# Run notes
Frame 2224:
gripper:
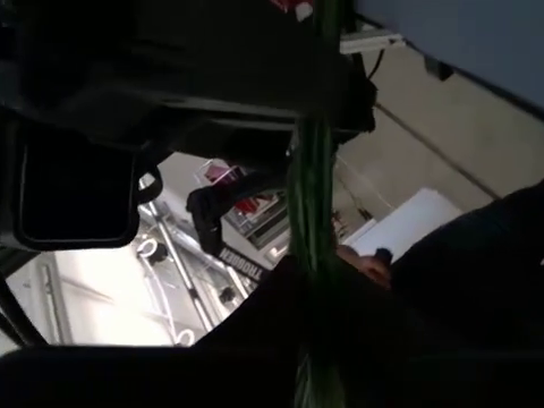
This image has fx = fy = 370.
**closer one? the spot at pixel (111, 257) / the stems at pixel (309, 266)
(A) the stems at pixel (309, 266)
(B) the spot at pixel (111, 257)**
A

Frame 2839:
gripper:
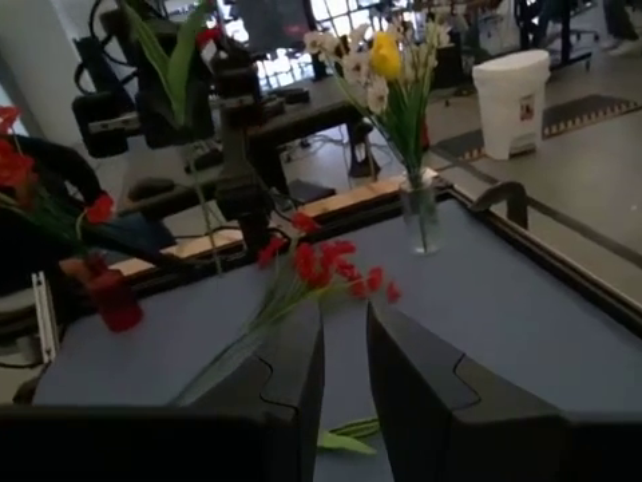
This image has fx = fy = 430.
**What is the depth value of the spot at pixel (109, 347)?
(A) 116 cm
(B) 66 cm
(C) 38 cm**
B

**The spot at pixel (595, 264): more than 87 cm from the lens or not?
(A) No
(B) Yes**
B

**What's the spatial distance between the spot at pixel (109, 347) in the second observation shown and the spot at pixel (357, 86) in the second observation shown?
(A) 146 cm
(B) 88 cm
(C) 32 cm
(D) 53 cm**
D

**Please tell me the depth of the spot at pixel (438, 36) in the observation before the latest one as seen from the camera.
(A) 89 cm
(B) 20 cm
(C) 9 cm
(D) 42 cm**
D

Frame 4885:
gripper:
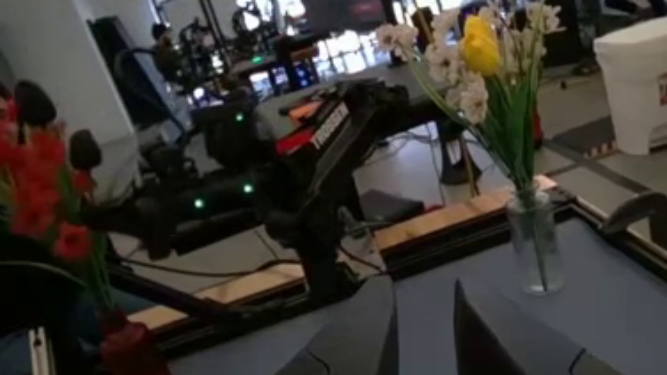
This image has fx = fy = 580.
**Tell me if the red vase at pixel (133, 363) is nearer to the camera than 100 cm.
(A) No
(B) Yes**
B

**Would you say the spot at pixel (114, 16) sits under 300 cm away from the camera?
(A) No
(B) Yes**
A

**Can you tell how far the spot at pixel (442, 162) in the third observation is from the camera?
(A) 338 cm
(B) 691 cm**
A

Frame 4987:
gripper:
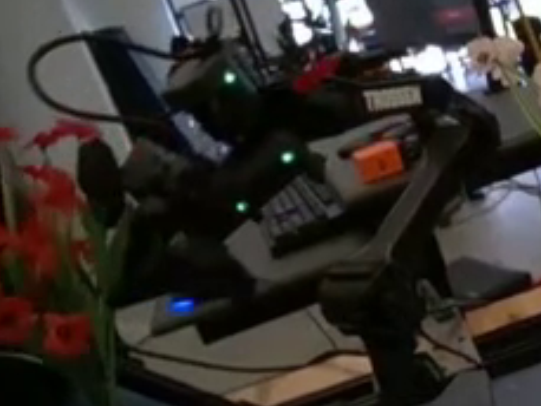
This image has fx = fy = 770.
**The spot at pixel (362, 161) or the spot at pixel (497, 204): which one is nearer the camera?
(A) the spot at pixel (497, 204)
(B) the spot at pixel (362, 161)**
B

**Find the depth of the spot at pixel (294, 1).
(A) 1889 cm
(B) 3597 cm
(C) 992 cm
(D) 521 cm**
D

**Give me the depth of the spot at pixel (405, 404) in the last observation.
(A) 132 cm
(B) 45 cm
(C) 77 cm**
C

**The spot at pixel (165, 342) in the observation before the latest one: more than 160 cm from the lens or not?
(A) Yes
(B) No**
B

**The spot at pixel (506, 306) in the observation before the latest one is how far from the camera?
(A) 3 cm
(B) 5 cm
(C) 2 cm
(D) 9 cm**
D

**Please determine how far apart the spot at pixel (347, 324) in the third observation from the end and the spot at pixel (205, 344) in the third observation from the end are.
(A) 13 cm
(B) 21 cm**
B

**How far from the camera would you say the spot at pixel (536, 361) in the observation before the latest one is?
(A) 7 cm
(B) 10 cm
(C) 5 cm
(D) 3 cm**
A

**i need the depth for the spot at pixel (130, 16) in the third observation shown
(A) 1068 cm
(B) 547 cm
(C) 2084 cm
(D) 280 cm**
B

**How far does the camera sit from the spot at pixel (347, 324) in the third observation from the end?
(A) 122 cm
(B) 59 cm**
B

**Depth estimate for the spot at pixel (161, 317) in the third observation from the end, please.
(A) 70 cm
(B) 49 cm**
A

